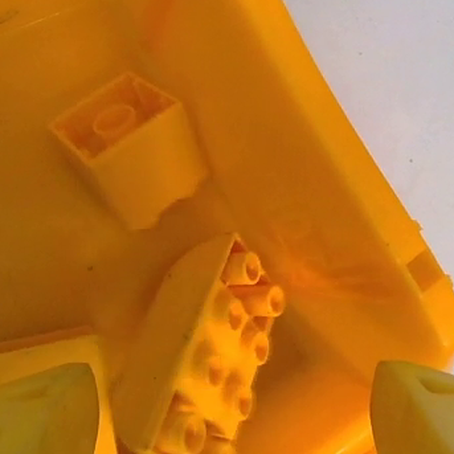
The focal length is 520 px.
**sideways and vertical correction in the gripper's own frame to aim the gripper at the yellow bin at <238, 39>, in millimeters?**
1 mm to the right, then 53 mm up

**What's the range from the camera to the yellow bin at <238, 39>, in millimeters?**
116 mm

